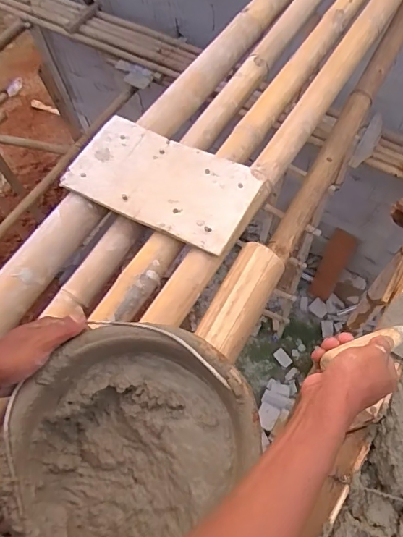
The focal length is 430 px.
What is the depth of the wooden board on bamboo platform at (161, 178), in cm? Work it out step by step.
Opposite edges: (84, 148), (250, 220)
True span ≈ 30.1 cm
Span in the image = √((250 − 84)² + (220 − 148)²) = 181 px
Distance from the camera = focal length × true span / span in the image = 430 × 30.1 / 181 = 71.5 cm
